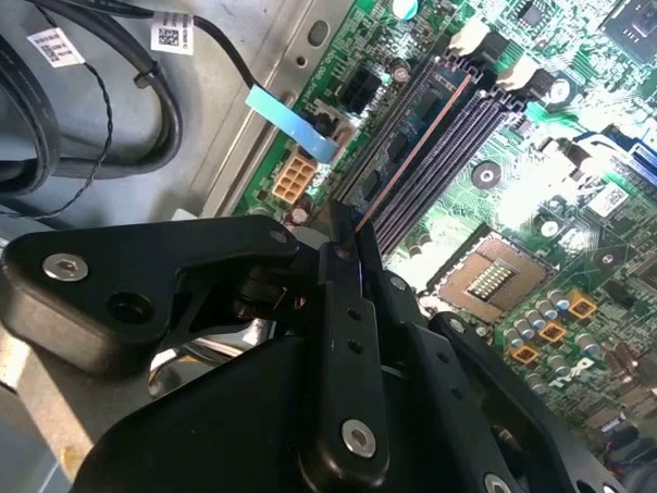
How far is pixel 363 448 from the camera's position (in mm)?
62

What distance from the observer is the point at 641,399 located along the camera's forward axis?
232 millimetres

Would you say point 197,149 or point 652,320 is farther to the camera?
point 652,320

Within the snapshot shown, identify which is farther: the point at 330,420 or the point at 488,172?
the point at 488,172

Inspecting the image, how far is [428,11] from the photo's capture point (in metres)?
0.142

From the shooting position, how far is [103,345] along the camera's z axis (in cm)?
6.3

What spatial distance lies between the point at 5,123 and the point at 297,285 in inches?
6.04

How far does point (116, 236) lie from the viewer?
8.1 cm

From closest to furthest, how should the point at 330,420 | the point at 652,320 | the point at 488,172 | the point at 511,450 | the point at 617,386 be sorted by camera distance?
the point at 330,420 → the point at 511,450 → the point at 488,172 → the point at 652,320 → the point at 617,386

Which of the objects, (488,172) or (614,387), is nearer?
(488,172)

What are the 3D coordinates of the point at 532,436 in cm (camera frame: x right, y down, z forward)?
(4.2, 3.9, 8.8)

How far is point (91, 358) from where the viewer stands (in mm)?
65

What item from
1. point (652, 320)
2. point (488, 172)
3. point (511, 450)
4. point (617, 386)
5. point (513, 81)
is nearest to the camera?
point (511, 450)

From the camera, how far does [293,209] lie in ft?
0.564

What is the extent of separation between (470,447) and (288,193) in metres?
0.121

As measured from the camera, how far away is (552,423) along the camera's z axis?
9.1 cm

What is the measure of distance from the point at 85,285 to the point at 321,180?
113mm

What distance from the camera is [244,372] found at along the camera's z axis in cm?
7.5

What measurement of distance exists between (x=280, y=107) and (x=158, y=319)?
0.097m

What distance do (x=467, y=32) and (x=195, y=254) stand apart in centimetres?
10.7

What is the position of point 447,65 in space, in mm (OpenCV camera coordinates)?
(41, -62, 146)

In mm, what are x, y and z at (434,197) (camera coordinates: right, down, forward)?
(43, -20, 174)

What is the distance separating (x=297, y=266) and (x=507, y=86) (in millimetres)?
94
